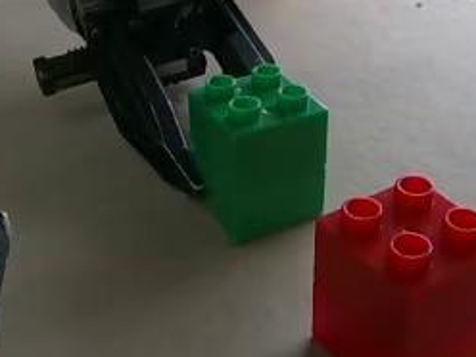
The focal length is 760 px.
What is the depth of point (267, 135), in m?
0.209
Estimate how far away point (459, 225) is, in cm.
16.5
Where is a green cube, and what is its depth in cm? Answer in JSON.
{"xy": [256, 127], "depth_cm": 20.8}
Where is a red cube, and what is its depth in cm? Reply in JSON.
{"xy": [409, 263], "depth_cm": 15.1}
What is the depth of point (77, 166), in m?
0.263
